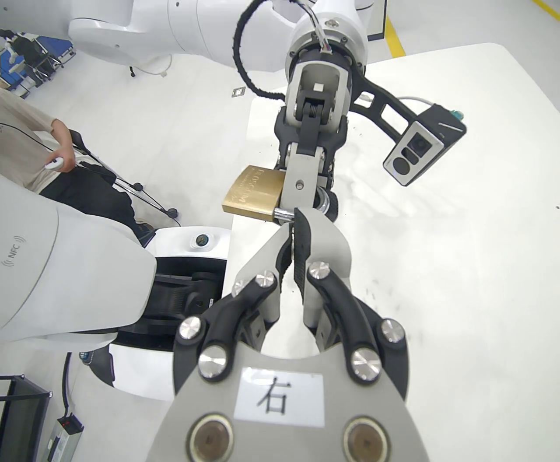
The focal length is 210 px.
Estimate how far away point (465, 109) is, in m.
0.347
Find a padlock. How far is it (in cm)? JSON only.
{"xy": [251, 195], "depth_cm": 14.2}
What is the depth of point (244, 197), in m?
0.141
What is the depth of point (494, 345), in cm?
20.9
